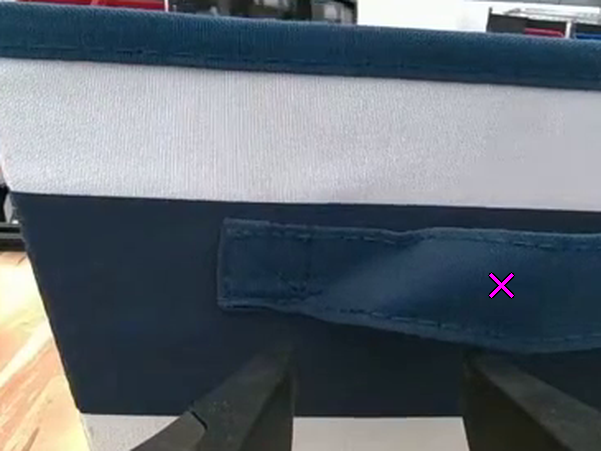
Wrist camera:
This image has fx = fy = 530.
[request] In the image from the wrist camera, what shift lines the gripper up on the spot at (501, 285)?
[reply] right by 1.0 inches, up by 0.6 inches
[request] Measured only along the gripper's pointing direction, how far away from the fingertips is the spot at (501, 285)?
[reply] 0.2 inches
